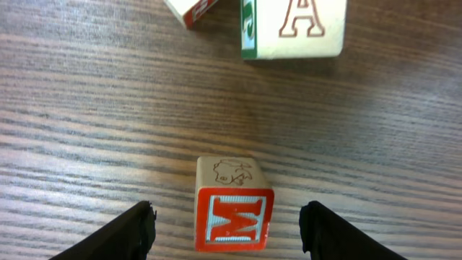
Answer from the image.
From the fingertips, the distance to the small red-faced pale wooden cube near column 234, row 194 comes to 0.5 inches.
